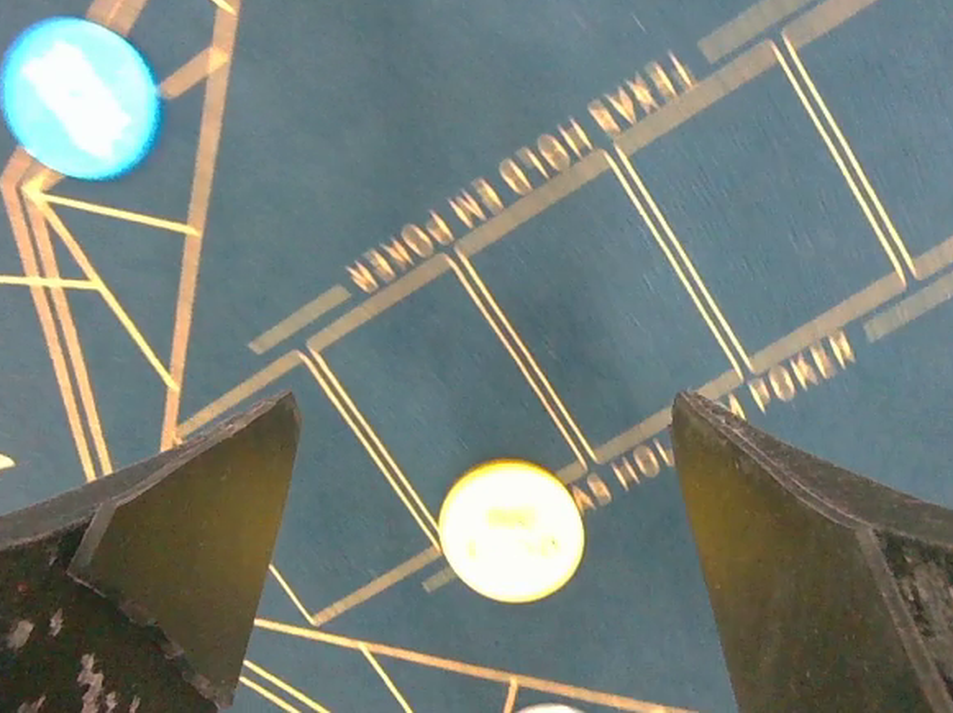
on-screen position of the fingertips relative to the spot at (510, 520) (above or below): above
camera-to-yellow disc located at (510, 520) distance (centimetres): 23
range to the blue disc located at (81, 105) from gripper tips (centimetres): 18
